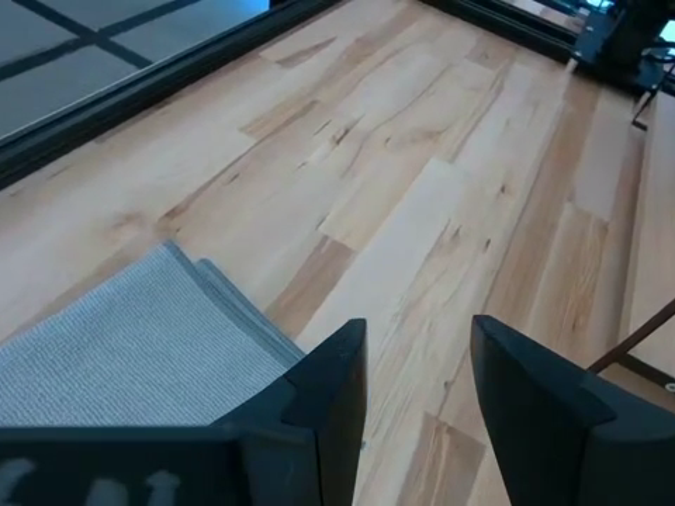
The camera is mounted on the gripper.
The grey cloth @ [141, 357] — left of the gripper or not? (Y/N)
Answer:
Y
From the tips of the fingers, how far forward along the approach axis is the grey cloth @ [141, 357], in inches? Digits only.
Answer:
4.4
